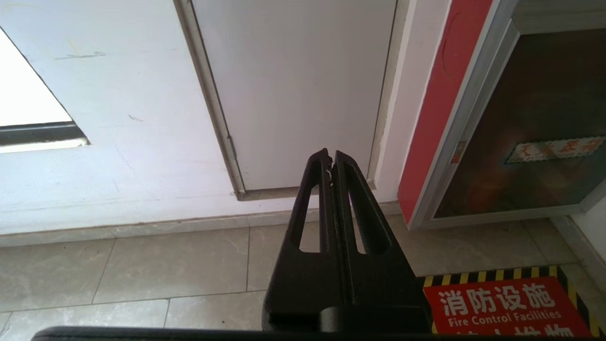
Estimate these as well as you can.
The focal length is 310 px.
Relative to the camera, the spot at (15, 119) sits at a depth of 99 centimetres.
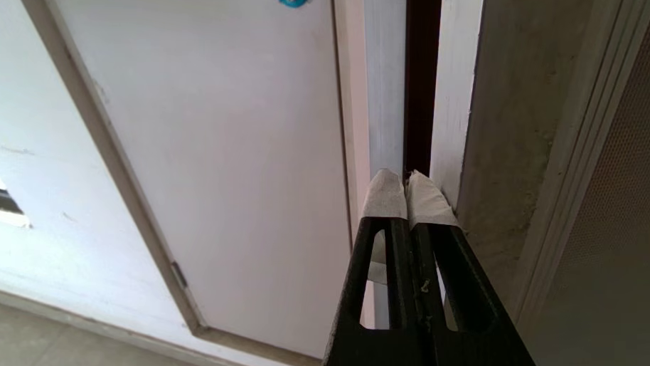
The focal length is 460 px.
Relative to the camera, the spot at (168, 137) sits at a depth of 94 centimetres.
